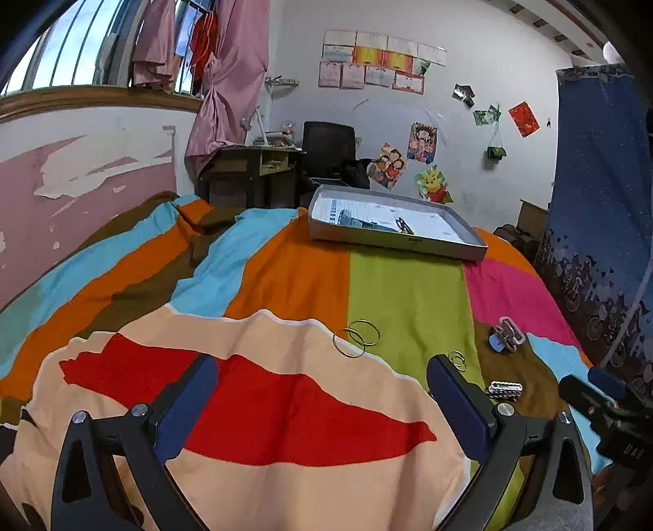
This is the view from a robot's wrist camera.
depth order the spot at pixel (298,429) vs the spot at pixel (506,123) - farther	spot at pixel (506,123)
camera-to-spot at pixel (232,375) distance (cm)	23
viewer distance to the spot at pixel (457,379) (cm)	8
